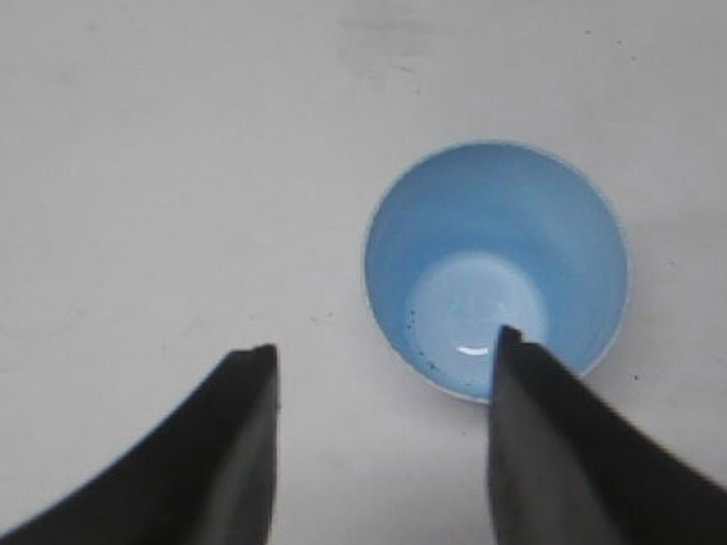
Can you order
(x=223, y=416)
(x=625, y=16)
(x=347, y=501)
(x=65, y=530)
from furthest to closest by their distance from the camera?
(x=625, y=16) → (x=347, y=501) → (x=223, y=416) → (x=65, y=530)

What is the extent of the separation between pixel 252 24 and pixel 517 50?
11.2 centimetres

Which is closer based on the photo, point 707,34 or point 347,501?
point 347,501

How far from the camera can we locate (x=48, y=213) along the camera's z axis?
33.0cm

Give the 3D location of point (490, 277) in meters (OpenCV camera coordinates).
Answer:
(0.048, 0.002, 0.314)

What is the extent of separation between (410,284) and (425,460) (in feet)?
0.20

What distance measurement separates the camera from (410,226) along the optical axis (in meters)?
0.28

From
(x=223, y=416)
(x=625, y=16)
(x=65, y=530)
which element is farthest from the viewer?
(x=625, y=16)

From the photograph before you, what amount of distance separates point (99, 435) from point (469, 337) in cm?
13.7

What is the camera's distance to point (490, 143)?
0.789 ft

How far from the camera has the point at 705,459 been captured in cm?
29.2

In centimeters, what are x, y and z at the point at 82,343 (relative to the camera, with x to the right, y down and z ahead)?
(-10.4, 2.6, 31.6)

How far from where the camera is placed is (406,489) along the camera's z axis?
0.970 ft

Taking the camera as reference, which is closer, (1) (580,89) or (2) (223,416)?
(2) (223,416)

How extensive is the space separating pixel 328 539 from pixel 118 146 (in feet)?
0.56

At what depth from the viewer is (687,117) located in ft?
1.07

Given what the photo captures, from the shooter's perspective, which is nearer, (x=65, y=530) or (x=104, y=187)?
(x=65, y=530)

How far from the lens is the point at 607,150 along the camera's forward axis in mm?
324

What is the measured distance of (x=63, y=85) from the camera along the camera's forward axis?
0.34 m

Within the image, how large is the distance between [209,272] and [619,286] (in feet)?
0.51

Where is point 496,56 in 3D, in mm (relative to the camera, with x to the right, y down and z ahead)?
(55, -89, 338)

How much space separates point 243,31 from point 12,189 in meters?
0.11

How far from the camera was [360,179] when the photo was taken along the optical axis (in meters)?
0.33
